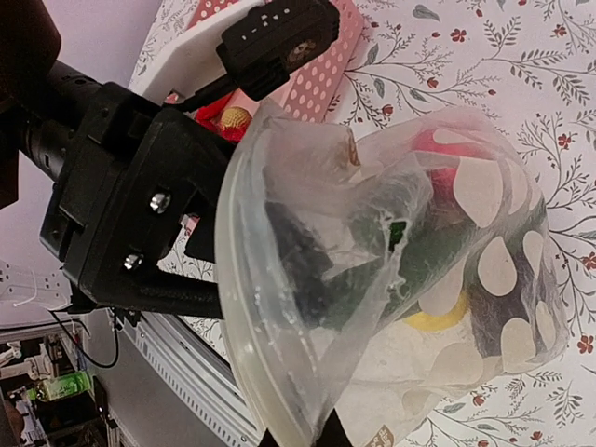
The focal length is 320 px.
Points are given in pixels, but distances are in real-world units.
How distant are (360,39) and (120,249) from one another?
32.5 cm

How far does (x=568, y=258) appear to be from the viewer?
202 millimetres

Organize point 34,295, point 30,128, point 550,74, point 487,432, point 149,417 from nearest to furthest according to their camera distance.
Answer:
point 30,128
point 550,74
point 487,432
point 34,295
point 149,417

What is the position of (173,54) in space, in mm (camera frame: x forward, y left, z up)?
(106, 49, 65)

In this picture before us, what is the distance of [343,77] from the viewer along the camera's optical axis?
12.46 inches

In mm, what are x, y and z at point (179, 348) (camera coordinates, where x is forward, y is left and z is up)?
(469, 198, -208)

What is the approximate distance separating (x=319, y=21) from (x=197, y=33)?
4.9cm

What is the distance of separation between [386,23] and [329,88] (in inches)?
3.94

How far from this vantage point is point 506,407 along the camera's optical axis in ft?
0.731

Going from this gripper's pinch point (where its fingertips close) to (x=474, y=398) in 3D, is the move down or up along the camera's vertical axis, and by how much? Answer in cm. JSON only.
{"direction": "down", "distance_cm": 11.7}

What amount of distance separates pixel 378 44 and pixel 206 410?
566 millimetres

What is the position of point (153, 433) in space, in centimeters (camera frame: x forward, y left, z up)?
(54.5, 32.5, -47.0)

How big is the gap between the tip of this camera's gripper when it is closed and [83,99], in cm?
14.7

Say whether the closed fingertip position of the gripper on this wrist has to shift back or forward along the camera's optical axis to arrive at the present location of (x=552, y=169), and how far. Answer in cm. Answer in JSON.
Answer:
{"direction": "forward", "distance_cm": 11.7}

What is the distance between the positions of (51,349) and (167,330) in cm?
104.0

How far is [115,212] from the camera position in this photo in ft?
0.262

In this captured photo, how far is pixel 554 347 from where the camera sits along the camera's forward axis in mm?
194

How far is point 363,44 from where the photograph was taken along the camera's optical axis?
30.2cm

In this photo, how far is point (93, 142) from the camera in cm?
8.4

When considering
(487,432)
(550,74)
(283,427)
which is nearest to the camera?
(283,427)

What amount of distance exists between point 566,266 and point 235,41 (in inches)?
11.47

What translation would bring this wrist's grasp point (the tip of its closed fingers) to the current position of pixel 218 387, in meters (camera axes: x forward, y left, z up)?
(0.327, 0.123, -0.196)

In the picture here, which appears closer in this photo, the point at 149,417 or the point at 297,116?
the point at 297,116

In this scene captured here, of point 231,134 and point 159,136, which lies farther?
point 231,134

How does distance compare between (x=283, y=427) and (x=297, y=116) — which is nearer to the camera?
(x=283, y=427)

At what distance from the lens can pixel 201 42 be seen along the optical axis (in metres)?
0.108

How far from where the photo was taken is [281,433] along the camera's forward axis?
6.1 cm
